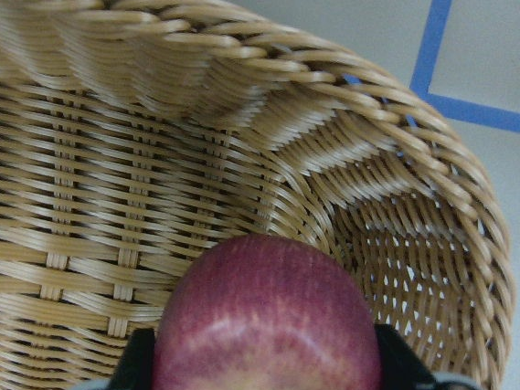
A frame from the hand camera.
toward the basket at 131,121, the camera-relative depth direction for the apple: farther
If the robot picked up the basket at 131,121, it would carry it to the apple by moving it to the right in the frame.
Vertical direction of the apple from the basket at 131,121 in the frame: down
